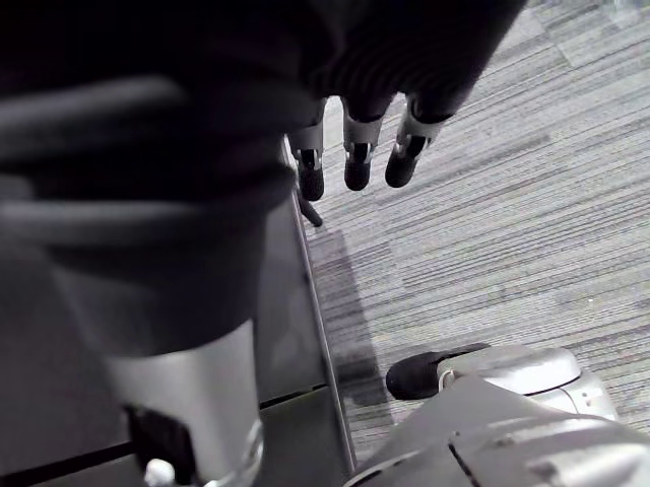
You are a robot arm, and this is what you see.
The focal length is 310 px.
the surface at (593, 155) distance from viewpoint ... 21 inches
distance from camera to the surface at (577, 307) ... 20 inches
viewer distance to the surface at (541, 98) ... 24 inches
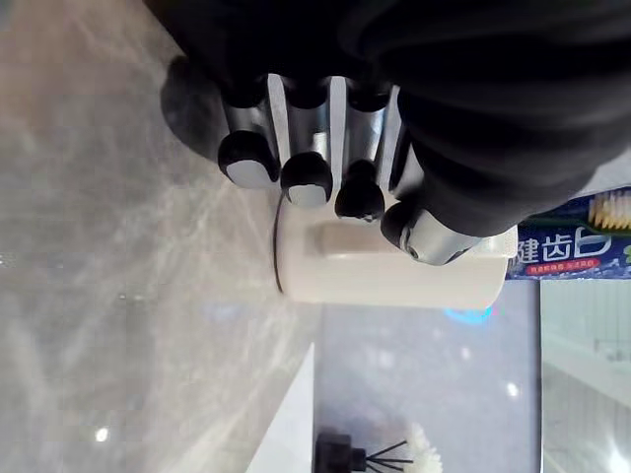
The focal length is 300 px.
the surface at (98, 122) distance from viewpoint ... 2 inches
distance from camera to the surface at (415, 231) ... 3 inches
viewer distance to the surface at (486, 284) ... 6 inches
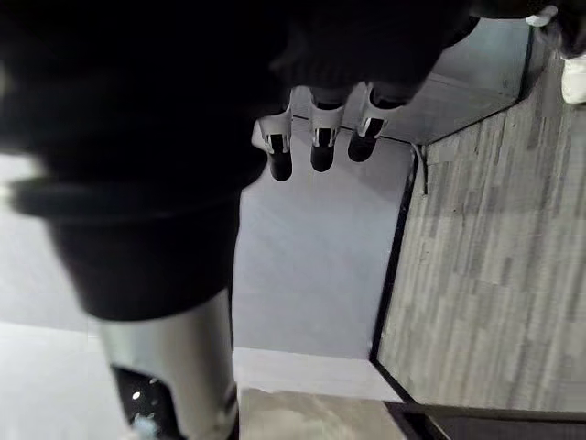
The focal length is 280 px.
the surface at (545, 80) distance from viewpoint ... 29 inches
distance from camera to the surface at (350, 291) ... 51 inches
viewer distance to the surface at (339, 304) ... 51 inches
